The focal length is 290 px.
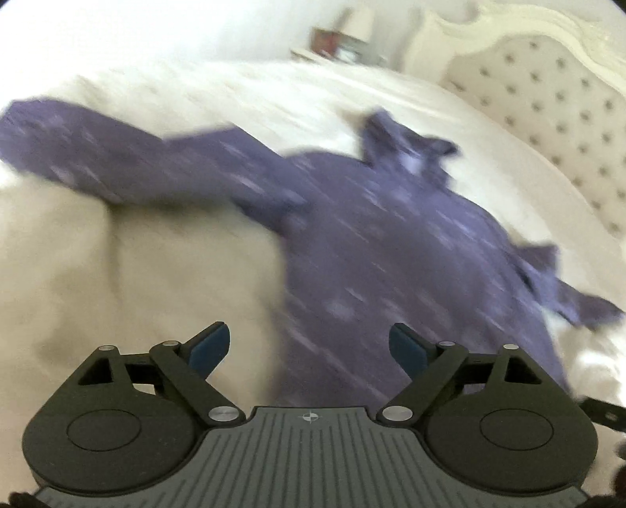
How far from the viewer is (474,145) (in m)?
0.849

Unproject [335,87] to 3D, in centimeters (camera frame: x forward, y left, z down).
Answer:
(73.2, -6.5, -47.0)

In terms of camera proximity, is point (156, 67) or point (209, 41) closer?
point (156, 67)

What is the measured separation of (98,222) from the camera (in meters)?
0.211

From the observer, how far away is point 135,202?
0.244 meters

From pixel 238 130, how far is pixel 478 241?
16.43 inches

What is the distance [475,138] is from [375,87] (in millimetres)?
408

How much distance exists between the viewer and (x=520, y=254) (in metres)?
0.459

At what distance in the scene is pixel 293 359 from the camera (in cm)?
20.4

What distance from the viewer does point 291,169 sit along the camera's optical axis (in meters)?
0.351

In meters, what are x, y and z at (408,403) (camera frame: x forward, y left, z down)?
(0.064, -0.024, 0.037)

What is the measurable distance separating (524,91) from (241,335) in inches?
60.45

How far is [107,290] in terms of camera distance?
18.5cm

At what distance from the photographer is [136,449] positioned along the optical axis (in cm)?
4.2

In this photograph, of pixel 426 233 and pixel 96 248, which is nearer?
pixel 96 248

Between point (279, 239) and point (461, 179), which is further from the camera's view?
point (461, 179)

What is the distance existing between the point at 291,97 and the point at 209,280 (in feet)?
1.602
